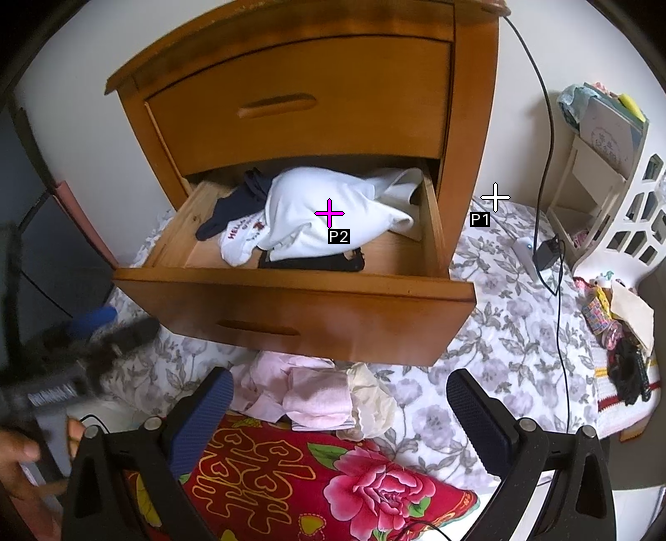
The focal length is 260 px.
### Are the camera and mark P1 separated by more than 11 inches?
yes

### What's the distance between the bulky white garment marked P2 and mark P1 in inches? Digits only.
24.0

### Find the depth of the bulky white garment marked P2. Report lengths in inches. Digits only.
11.2

